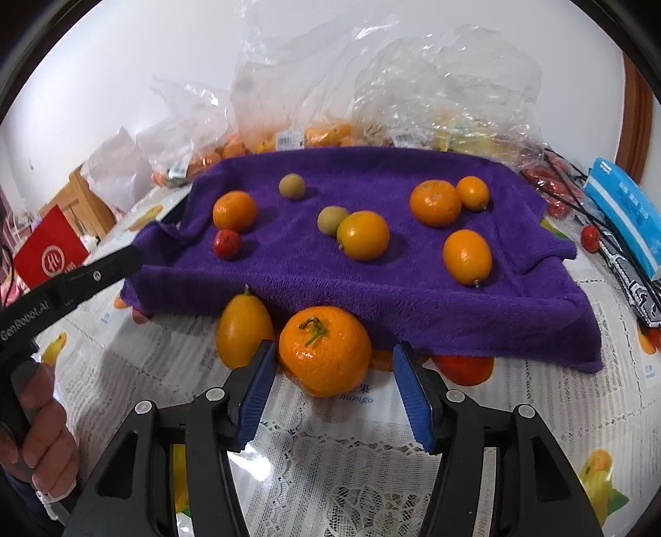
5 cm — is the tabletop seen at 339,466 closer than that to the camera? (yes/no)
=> No.
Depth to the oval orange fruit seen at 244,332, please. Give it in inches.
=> The camera is 4.6 in from the oval orange fruit seen at 244,332.
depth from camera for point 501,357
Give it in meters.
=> About 0.118 m.
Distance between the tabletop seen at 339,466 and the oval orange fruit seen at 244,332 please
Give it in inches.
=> 3.1 in or so.
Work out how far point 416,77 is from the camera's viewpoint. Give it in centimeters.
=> That's 19.0 cm.
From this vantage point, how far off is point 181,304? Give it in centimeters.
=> Looks like 15.6 cm.
